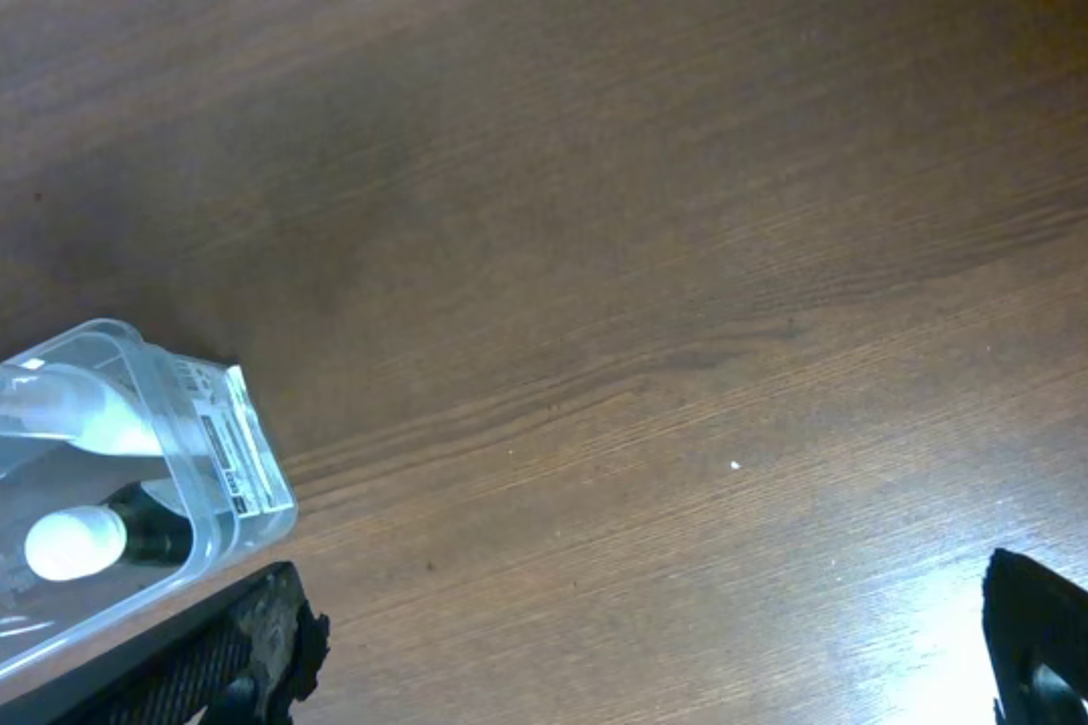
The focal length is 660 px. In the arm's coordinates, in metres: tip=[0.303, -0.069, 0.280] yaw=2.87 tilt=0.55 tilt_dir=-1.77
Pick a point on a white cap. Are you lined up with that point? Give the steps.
White cap: at (75, 540)
Spot straight below the gripper: (643, 481)
Gap right in the image ≈ -0.245 m
Gap up in the image ≈ -0.020 m
Image right, in the arm's axes = (cos(yaw), sin(yaw)) = (cos(2.87), sin(2.87)) = (-0.963, 0.268)
Image up, in the arm's axes = (-sin(yaw), cos(yaw)) = (-0.268, -0.963)
Move = gap right × image right + gap up × image up = -0.245 × (-0.963, 0.268) + (-0.020) × (-0.268, -0.963) = (0.241, -0.046) m
Goal = tip + move = (0.303, -0.069) + (0.241, -0.046) = (0.544, -0.115) m
Length of the move = √(0.241² + (-0.046)²) = 0.245 m
Lined up (within 0.02 m)? 0.245 ≥ 0.02, so no
